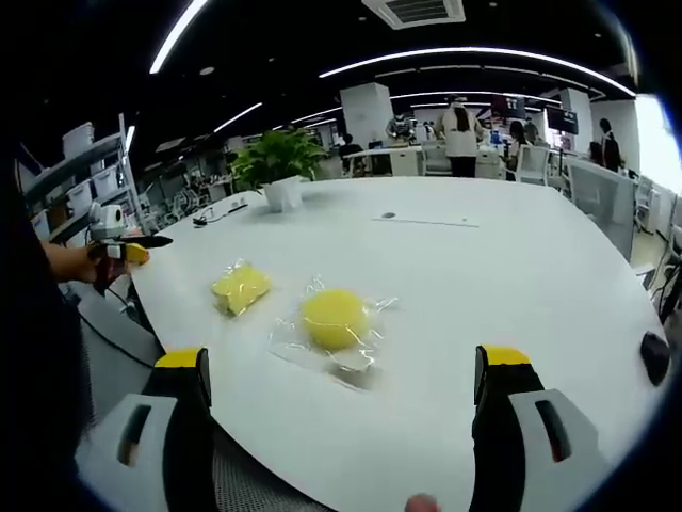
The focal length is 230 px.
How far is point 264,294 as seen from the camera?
1.265 feet

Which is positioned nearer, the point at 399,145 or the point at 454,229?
the point at 454,229

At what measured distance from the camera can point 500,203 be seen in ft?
1.907

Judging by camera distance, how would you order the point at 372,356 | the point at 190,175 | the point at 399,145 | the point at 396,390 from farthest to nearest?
1. the point at 190,175
2. the point at 399,145
3. the point at 372,356
4. the point at 396,390

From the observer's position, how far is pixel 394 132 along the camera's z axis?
3.884 meters

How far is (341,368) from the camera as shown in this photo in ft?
0.758

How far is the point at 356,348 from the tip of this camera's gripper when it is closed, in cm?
14.0

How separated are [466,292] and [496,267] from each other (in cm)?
9.6

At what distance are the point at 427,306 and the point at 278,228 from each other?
540 mm

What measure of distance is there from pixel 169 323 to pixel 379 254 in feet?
1.505

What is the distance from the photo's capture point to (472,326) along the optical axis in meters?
0.239

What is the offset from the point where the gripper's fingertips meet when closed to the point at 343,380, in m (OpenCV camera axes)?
(-0.010, 0.084, 0.089)

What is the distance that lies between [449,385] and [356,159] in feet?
13.526

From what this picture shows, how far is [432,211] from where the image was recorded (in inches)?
23.58

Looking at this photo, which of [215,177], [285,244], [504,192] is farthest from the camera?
[215,177]

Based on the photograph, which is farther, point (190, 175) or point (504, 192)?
point (190, 175)

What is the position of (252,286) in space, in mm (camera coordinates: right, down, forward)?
(-159, 60, 369)

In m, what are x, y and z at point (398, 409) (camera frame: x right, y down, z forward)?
(0.054, 0.152, 0.174)

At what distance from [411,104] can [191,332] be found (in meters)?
7.253

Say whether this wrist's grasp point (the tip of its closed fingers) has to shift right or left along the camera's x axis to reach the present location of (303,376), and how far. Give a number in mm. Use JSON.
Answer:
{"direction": "left", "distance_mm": 57}

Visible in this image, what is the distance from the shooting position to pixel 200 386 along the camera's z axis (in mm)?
69

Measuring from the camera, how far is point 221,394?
207mm

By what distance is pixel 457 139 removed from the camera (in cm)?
208.4

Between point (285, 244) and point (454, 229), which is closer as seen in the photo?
point (454, 229)

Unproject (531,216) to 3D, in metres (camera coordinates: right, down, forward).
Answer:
(0.539, -0.103, 0.467)

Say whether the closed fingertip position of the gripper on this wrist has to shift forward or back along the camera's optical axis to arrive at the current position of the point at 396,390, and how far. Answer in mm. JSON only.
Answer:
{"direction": "forward", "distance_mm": 65}

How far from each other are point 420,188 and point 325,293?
0.711 m
